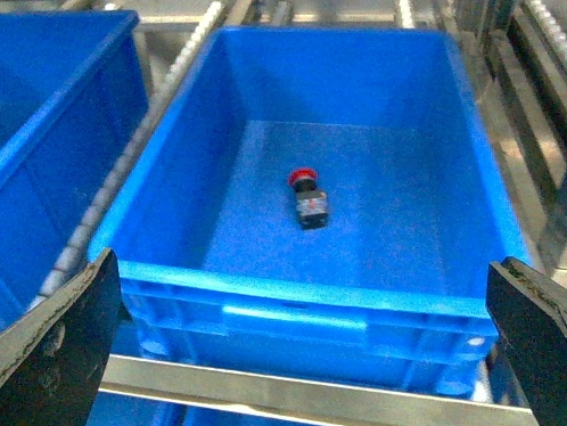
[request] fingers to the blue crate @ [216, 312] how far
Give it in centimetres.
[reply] The blue crate @ [216, 312] is located 30.1 cm from the end effector's fingertips.
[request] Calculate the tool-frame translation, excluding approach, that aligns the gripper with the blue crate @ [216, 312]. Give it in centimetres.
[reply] To center the blue crate @ [216, 312] on the tool axis, the gripper moves 4.9 cm left and 22.5 cm down.
